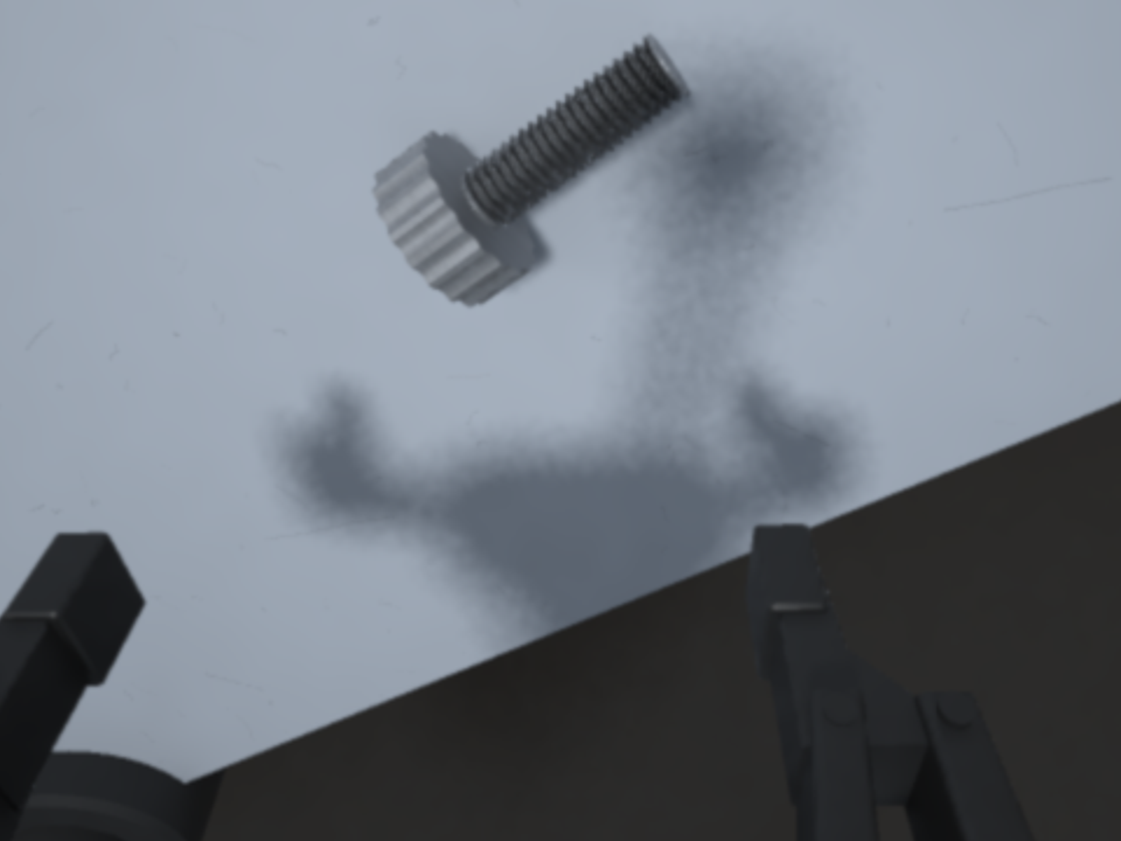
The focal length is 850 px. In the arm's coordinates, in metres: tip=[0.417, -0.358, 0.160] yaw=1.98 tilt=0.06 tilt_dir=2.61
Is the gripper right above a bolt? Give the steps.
Bolt: at (479, 204)
Spot straight below the gripper: (483, 272)
Error right in the picture ≈ 0.005 m
Error up in the picture ≈ 0.032 m
Picture right, in the arm's axes = (cos(yaw), sin(yaw)) = (cos(1.98), sin(1.98)) = (-0.398, 0.917)
Picture up, in the arm's axes = (-sin(yaw), cos(yaw)) = (-0.917, -0.398)
Move = error right * picture right + error up * picture up = 0.005 * (-0.398, 0.917) + 0.032 * (-0.917, -0.398) = (-0.031, -0.008) m
Goal = tip + move = (0.417, -0.358) + (-0.031, -0.008) = (0.386, -0.366) m
Distance to move = sqrt((-0.031)^2 + (-0.008)^2) = 0.032 m
Lined up (within 0.02 m)? 0.032 >= 0.02, so no
